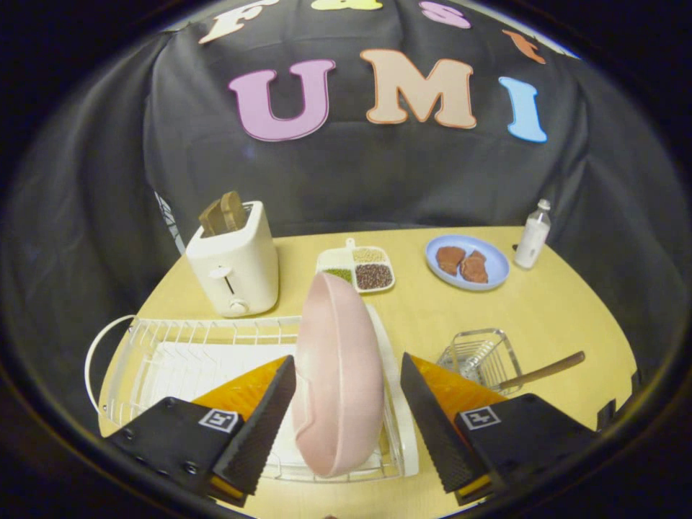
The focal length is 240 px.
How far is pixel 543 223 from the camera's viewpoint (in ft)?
1.31

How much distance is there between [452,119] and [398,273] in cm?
58.7

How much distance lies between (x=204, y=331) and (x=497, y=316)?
1.781ft

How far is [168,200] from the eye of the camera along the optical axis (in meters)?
0.67

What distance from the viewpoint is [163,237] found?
66.7 cm

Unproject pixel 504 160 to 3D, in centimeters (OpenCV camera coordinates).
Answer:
(54.7, -40.9, 61.9)

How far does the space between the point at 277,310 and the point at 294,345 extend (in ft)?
0.34

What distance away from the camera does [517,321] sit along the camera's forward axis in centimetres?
34.8

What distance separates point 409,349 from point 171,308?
49.3cm

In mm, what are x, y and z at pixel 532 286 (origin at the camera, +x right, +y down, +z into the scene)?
(441, 68, 428)

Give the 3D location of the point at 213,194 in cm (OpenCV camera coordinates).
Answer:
(-45.0, -25.5, 68.5)

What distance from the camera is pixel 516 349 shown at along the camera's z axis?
0.29 metres

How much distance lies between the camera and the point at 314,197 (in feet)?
2.39

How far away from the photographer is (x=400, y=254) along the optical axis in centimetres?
57.9

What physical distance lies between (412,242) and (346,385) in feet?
1.91

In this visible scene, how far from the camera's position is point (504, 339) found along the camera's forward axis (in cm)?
21.6

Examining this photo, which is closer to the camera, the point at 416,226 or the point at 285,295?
the point at 285,295

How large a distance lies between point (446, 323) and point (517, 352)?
147 millimetres

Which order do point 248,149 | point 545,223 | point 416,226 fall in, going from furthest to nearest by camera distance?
point 416,226 > point 248,149 > point 545,223

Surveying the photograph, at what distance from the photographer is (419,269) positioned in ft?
1.70

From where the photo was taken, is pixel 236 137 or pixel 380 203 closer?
pixel 236 137

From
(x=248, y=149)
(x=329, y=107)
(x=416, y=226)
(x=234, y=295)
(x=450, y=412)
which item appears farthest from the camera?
(x=416, y=226)

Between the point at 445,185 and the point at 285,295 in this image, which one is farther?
the point at 445,185
